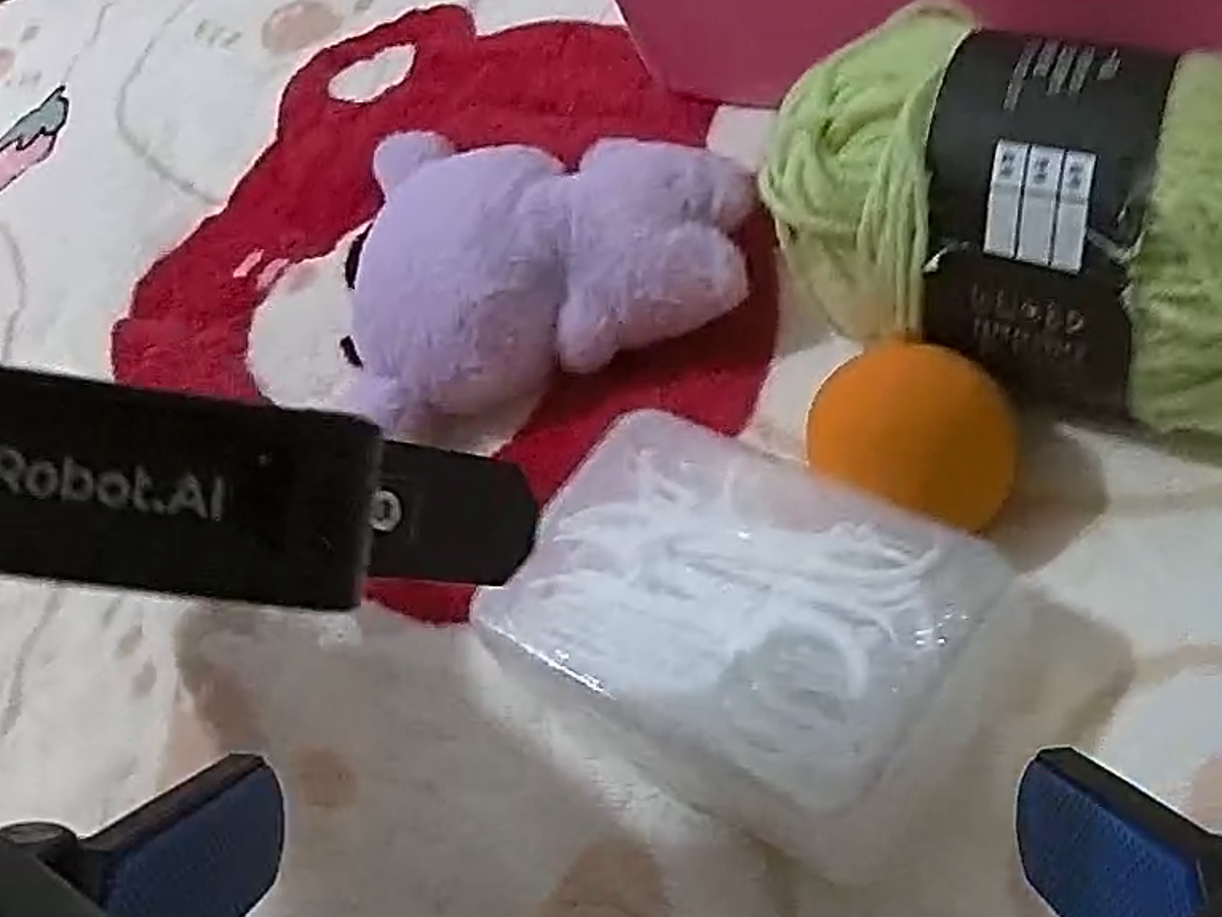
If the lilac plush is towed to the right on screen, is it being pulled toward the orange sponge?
yes
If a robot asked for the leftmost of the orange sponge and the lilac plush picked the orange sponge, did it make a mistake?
yes
